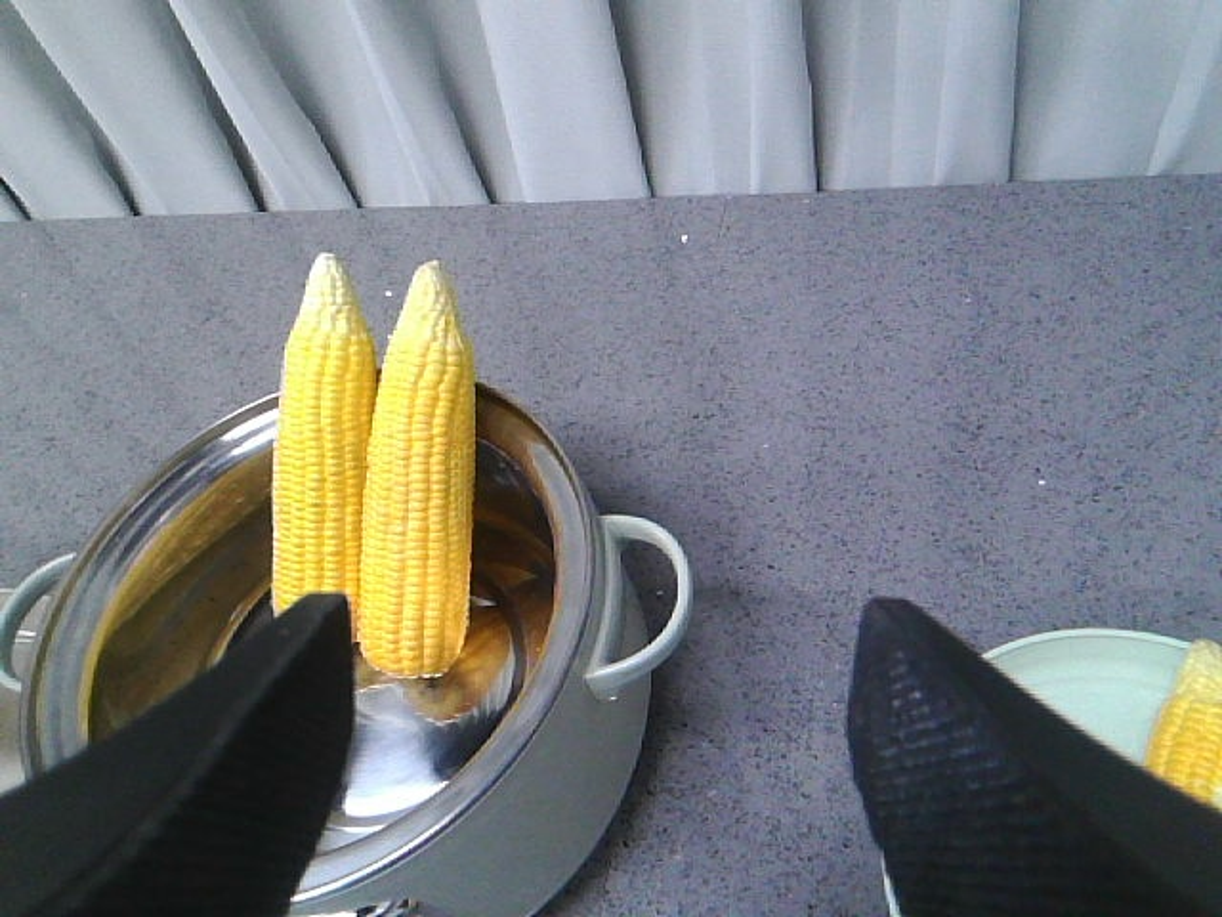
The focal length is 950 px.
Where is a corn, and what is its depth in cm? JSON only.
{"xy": [422, 440], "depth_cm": 39.7}
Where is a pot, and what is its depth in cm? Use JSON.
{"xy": [489, 768], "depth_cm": 32.4}
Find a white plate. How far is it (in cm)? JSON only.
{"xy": [1110, 679], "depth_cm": 41.6}
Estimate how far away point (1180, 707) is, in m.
0.369
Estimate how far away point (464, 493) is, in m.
0.413
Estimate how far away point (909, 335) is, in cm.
58.5
